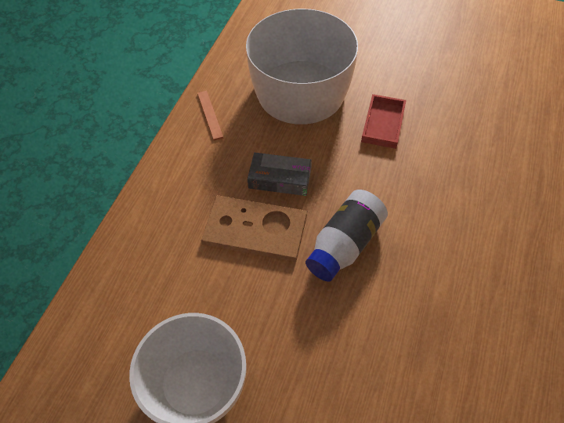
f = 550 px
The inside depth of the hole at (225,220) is 0.004 m.
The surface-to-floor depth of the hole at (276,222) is 0.006 m.
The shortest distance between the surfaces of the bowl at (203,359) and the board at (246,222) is 0.093 m.
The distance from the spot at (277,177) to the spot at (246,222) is 0.058 m.
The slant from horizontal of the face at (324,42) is 82 deg.
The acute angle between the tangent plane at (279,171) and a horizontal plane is 0 deg.
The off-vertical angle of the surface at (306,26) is 4 deg.
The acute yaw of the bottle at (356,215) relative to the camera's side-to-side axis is 54 deg.
